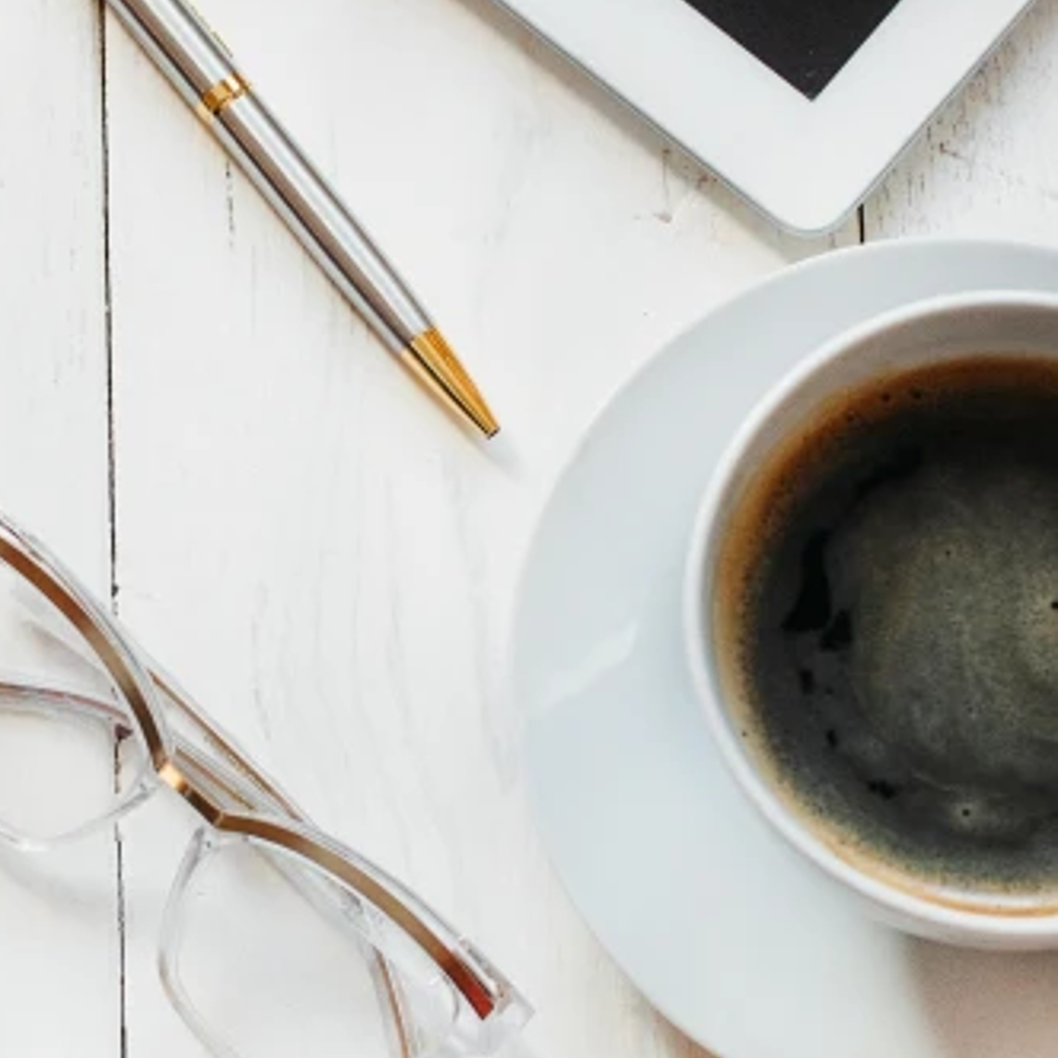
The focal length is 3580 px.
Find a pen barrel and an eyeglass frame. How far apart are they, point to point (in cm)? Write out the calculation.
Pen barrel: at (320, 221), depth ≈ 64.6 cm
Eyeglass frame: at (195, 785), depth ≈ 64.3 cm
Offset in the image plane ≈ 10.4 cm
Depth offset = 64.6 − 64.3 = 0.3 cm
Distance = √(offset in the image plane² + depth offset²) = √(10.4² + 0.3²) = 10.4 cm
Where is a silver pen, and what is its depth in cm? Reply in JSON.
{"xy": [250, 125], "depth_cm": 64.8}
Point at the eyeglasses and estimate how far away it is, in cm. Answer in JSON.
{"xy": [253, 852], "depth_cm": 65.2}
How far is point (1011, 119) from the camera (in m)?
0.645
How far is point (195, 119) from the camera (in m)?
0.657
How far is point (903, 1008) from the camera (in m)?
0.605
